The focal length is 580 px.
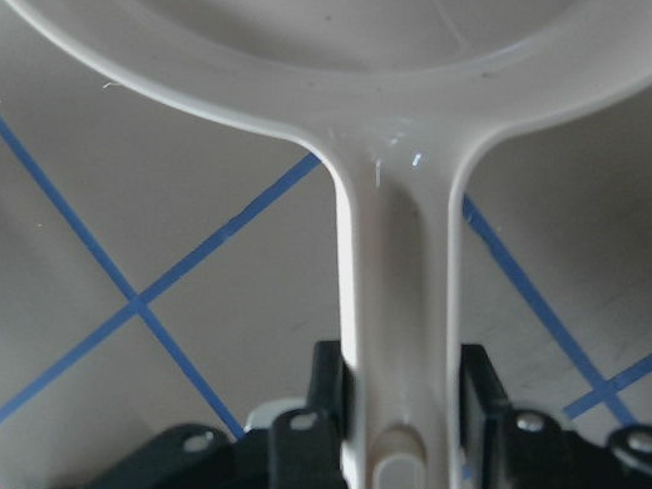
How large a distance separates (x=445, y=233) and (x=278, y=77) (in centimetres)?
7.4

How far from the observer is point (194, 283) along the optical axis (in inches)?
16.16

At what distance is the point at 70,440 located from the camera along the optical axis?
0.460 metres

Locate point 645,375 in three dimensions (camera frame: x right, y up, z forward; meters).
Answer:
(0.193, -0.079, 0.341)

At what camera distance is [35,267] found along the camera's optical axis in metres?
0.443

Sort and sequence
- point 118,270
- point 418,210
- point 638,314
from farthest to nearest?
point 118,270, point 638,314, point 418,210

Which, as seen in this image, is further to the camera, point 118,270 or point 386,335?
point 118,270

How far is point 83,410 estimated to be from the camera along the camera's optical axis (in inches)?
17.86

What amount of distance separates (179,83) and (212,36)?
0.125 feet

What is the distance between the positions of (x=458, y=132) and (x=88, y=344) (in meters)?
0.378

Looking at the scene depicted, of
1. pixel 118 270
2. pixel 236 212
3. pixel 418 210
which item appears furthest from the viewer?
pixel 118 270

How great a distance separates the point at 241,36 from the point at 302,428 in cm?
13.1

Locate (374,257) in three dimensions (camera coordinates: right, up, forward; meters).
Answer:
(0.012, -0.003, 0.144)

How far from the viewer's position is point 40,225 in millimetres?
435

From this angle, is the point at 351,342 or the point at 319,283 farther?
the point at 319,283

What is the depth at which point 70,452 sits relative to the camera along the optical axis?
0.461 metres

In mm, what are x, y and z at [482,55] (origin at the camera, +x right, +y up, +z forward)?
(50, 61, 185)

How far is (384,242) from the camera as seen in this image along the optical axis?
14.4 cm

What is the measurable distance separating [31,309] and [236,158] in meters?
0.204

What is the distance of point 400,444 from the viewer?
0.143 meters

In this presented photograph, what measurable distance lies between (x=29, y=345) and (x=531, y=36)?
42.6 cm

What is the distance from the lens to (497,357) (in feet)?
1.172

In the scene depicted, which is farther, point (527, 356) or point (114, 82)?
point (114, 82)
